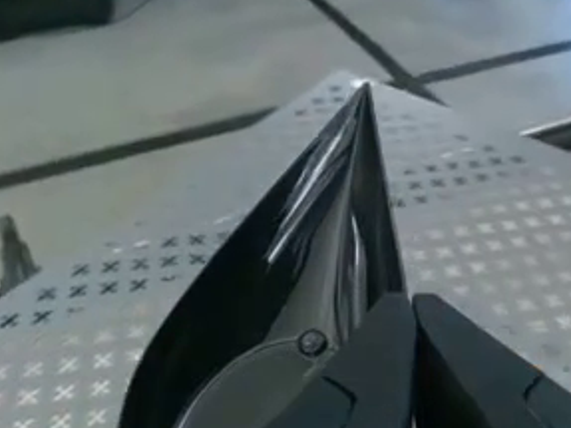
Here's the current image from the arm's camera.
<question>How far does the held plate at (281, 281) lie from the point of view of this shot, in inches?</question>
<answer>5.3 inches</answer>
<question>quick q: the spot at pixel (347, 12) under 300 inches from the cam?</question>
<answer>yes</answer>
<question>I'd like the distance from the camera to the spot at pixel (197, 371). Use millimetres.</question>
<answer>132 millimetres</answer>
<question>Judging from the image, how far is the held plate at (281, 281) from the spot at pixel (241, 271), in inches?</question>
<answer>0.3 inches</answer>
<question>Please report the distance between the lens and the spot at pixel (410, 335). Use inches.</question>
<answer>3.4 inches</answer>
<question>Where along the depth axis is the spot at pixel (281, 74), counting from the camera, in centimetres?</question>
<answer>250.4 centimetres</answer>
